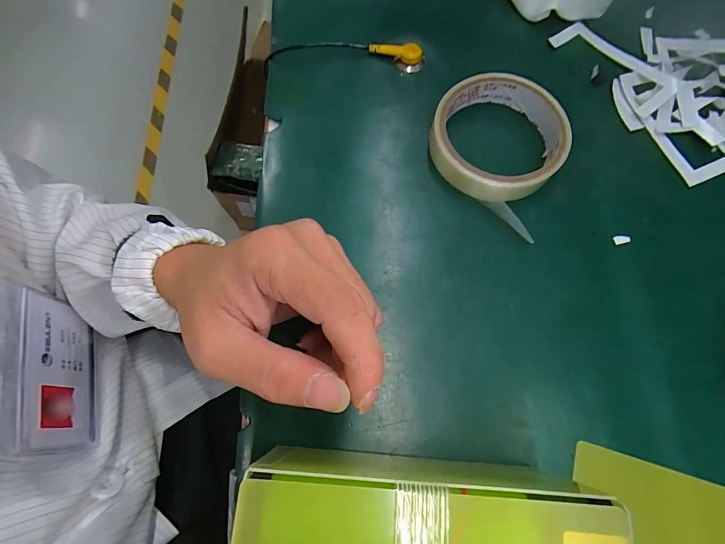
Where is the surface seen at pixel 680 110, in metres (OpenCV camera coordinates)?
(0.237, -0.120, 0.279)

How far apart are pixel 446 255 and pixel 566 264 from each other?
0.263ft

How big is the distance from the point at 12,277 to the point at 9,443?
93mm

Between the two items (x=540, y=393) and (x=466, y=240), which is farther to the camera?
(x=466, y=240)

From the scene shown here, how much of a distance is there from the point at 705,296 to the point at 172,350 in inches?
16.79

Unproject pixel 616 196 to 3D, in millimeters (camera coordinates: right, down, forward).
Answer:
(180, -53, 265)

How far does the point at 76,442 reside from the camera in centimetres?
23.9

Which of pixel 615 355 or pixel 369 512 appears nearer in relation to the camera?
pixel 369 512

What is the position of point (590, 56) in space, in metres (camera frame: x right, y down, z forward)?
(0.183, -0.172, 0.299)

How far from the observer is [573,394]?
222mm

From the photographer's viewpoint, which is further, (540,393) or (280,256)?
(540,393)

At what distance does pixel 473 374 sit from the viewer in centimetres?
22.3

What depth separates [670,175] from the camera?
0.881 ft

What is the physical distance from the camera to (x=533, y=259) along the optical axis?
0.814 ft

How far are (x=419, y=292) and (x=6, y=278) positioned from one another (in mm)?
243

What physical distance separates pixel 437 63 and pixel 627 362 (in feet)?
0.819

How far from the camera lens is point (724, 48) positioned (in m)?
0.293

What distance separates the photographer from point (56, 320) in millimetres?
246

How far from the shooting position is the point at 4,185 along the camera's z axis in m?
0.239

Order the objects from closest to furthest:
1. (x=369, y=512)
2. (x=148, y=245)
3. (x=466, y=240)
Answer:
(x=369, y=512)
(x=148, y=245)
(x=466, y=240)

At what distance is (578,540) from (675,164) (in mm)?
265

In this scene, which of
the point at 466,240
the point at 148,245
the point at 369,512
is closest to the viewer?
the point at 369,512

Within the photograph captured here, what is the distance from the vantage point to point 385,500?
0.455ft
